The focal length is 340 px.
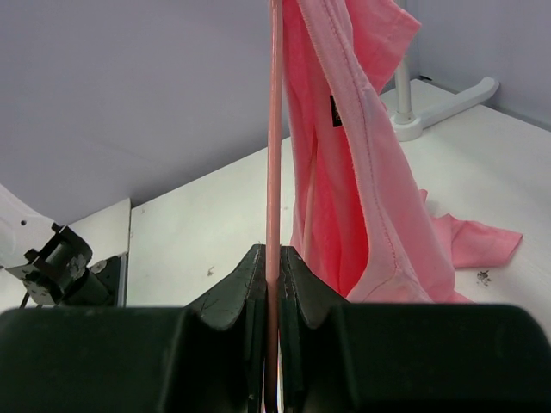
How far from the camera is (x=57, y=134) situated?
637 mm

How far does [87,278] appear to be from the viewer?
0.489 meters

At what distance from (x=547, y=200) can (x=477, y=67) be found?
33.7cm

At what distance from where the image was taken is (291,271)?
0.105 metres

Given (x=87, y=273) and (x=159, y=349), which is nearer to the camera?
(x=159, y=349)

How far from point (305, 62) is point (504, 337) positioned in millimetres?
158

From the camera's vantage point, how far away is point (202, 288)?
49.1 centimetres

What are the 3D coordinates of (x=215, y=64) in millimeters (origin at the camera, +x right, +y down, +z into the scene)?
(-110, -274, 656)

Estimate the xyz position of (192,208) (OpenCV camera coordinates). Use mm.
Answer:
(-154, 7, 655)

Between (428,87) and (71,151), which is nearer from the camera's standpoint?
(71,151)

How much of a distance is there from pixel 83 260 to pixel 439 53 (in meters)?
0.779

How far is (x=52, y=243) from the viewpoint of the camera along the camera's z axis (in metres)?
0.436

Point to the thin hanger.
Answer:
(274, 129)

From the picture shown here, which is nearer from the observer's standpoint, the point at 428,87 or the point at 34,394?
the point at 34,394

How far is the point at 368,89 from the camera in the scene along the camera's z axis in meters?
0.155

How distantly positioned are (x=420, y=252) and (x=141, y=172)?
0.646 metres

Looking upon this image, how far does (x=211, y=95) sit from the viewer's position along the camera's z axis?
686mm

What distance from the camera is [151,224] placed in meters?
0.661
